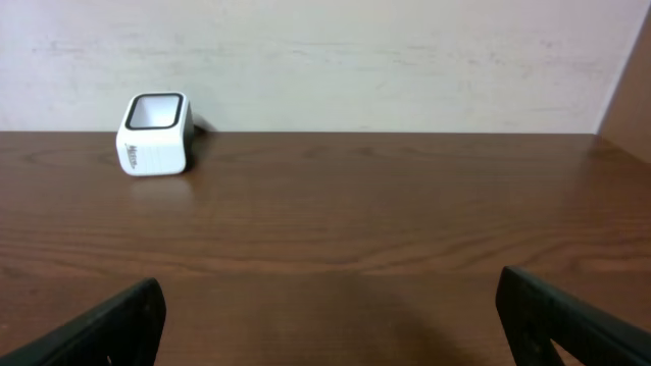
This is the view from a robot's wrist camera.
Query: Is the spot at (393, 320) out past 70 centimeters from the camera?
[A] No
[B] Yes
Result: [A] No
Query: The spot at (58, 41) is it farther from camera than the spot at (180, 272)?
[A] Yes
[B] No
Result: [A] Yes
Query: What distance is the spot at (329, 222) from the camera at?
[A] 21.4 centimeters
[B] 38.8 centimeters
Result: [B] 38.8 centimeters
